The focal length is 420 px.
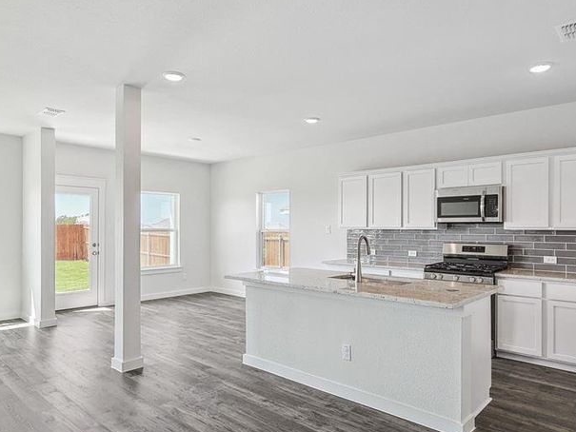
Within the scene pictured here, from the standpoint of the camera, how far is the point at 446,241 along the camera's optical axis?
16.9ft

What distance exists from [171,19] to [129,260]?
218cm

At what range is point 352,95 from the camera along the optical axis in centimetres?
412

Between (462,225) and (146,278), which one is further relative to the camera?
(146,278)

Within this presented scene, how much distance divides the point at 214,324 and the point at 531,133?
4.51m

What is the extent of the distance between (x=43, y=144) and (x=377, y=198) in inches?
175

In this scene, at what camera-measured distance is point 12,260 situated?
19.8 feet

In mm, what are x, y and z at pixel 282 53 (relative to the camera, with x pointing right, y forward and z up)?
(-40, 3150, 1192)

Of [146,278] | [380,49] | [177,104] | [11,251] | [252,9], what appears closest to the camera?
[252,9]

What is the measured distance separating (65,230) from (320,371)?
5.01m

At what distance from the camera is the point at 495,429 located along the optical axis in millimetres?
2725

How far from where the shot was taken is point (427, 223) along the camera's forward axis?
504 centimetres

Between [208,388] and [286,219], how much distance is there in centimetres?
411

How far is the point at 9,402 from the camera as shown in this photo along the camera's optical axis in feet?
10.6

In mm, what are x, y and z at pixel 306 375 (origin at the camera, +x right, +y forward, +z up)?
(155, 3543, -1353)

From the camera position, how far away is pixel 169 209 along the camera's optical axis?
26.2 ft

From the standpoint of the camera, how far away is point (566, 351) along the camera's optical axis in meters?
3.79

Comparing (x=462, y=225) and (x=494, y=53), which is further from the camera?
(x=462, y=225)

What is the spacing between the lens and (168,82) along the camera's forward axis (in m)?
3.83

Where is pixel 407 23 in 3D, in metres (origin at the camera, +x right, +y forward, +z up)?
(0.74, 2.66, 1.20)

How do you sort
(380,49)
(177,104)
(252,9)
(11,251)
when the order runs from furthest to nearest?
1. (11,251)
2. (177,104)
3. (380,49)
4. (252,9)

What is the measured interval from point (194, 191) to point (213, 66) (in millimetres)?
5063

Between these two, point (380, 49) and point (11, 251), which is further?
point (11, 251)
